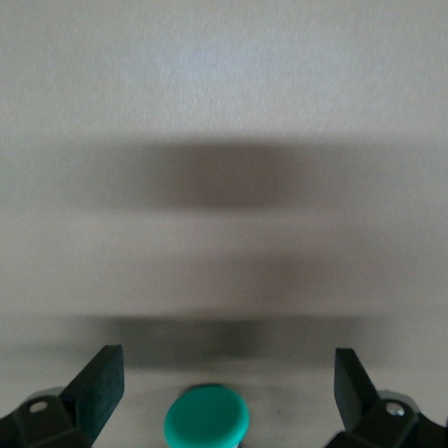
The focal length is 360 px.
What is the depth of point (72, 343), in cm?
17.5
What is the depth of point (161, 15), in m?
0.14
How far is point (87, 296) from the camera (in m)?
0.17
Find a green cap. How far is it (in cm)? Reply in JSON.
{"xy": [204, 420], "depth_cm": 16.3}
